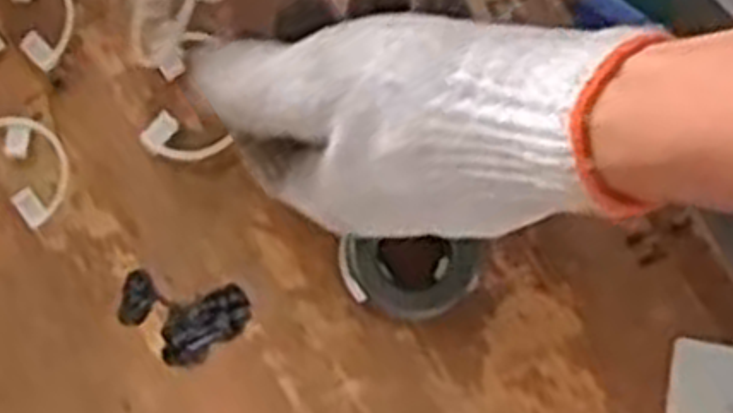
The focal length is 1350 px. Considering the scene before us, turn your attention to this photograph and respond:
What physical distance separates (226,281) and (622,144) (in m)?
0.181

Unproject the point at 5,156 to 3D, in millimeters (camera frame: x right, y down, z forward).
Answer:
(-131, -18, 480)

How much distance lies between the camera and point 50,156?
480mm

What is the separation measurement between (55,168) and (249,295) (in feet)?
0.275

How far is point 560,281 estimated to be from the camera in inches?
19.86

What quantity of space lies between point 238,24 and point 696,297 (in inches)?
7.63

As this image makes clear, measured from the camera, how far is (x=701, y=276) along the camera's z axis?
0.508m

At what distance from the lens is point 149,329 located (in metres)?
0.480

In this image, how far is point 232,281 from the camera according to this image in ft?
1.591

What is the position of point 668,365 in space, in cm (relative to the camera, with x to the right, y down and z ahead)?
(10.7, 5.6, 50.2)

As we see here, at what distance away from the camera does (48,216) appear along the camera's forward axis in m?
0.479

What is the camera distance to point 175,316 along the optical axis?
1.578ft

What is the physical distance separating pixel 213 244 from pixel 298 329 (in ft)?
0.142

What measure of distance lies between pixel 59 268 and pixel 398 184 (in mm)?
153

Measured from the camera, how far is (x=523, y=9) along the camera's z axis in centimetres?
51.5

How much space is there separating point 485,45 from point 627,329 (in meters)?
0.166

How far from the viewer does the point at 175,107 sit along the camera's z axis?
1.615ft

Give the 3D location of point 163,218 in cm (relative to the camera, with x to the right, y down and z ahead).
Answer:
(-7.4, 0.5, 48.9)
